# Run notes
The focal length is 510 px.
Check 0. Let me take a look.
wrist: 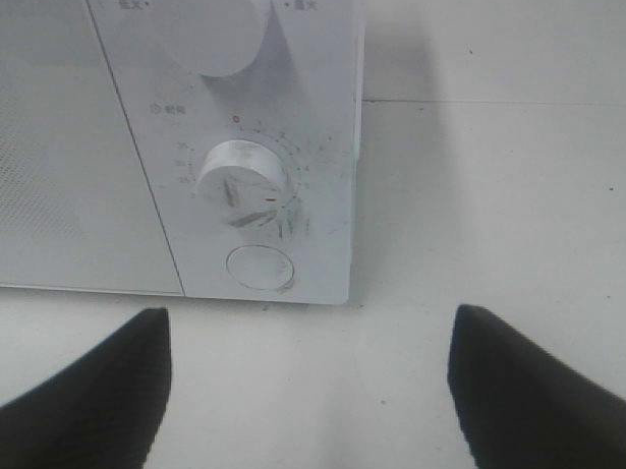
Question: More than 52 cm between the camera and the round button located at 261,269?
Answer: no

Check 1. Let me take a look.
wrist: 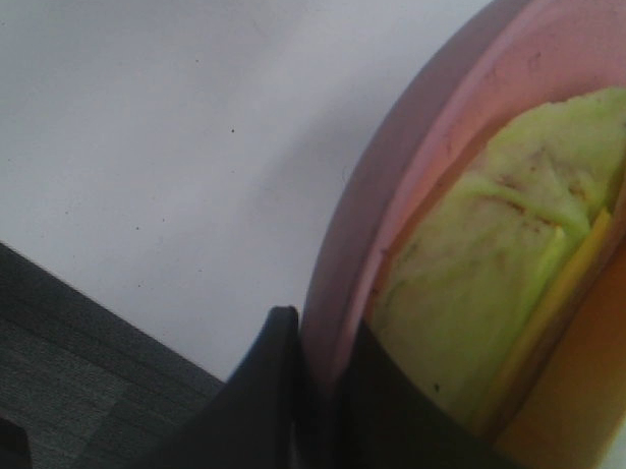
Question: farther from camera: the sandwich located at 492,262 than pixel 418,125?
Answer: yes

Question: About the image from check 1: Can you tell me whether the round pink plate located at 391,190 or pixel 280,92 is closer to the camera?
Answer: round pink plate located at 391,190

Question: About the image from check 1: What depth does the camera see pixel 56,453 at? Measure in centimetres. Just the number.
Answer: 101.9

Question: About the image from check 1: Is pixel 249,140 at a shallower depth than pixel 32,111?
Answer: no

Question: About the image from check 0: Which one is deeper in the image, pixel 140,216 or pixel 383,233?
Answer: pixel 383,233

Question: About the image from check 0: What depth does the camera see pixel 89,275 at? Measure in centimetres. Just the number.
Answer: 28.6

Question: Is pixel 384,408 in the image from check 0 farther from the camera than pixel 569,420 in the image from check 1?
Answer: yes

